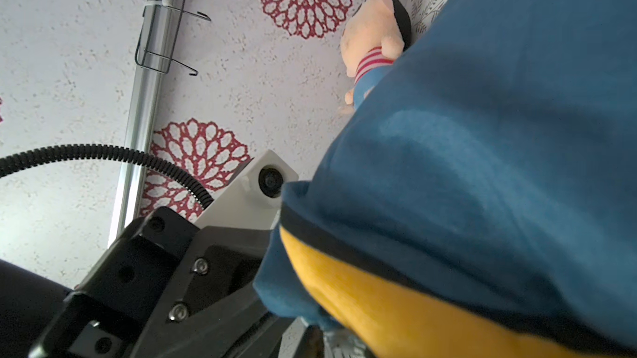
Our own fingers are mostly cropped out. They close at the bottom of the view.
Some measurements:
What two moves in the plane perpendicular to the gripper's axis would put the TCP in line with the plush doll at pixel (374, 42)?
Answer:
Go 1.4 in to the right and 1.6 in up.
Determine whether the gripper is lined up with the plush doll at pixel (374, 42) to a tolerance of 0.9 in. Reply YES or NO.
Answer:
NO.
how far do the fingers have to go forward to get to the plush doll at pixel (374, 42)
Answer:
Looks like 14.8 in.
